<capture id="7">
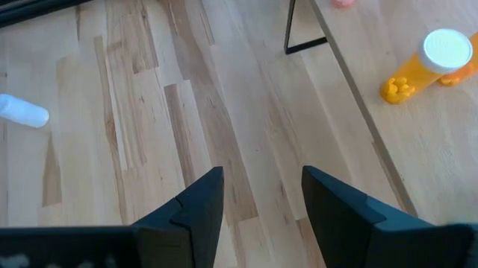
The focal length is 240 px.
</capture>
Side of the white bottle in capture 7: left.
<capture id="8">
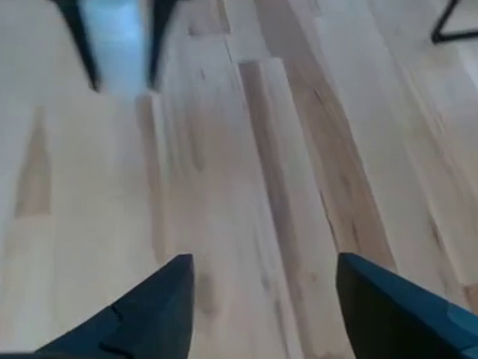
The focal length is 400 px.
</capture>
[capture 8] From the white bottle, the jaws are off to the right as seen in the photo.
